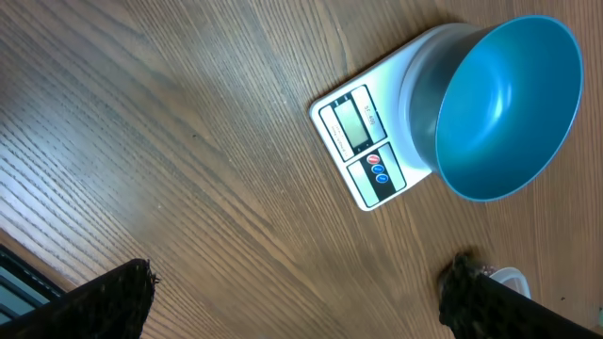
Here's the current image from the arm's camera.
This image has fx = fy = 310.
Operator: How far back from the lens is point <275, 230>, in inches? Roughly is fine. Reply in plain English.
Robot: Point <275, 230> appears at a camera distance of 14 in.
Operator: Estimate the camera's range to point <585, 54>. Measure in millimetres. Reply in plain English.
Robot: Point <585, 54> lies at roughly 421 mm from the camera.
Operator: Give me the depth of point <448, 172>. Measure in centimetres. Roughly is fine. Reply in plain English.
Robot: The depth of point <448, 172> is 33 cm.
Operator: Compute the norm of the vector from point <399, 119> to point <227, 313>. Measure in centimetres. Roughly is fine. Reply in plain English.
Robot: Point <399, 119> and point <227, 313> are 31 cm apart.
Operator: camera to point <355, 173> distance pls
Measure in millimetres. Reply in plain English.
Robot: The estimated depth of point <355, 173> from the camera is 346 mm.
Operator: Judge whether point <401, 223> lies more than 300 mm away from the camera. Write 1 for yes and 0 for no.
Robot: 1
